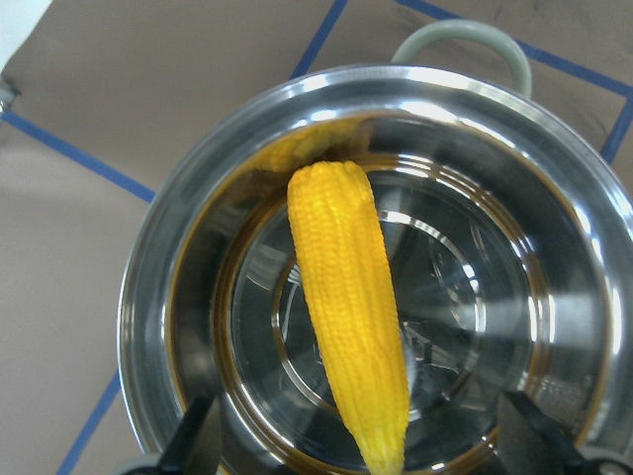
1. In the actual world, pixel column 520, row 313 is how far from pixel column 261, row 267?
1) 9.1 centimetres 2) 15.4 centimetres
2) 15.4 centimetres
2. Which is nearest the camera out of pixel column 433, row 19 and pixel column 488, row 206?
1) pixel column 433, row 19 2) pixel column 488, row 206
2) pixel column 488, row 206
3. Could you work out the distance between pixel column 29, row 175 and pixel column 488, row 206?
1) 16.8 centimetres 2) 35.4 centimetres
2) 35.4 centimetres
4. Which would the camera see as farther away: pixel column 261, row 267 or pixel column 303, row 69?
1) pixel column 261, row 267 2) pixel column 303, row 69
2) pixel column 303, row 69
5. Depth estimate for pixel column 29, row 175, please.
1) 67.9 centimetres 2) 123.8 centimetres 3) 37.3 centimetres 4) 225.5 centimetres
3) 37.3 centimetres
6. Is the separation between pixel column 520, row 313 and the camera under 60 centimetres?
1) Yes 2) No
1) Yes
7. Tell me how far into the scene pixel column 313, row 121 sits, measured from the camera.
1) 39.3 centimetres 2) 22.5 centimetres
2) 22.5 centimetres
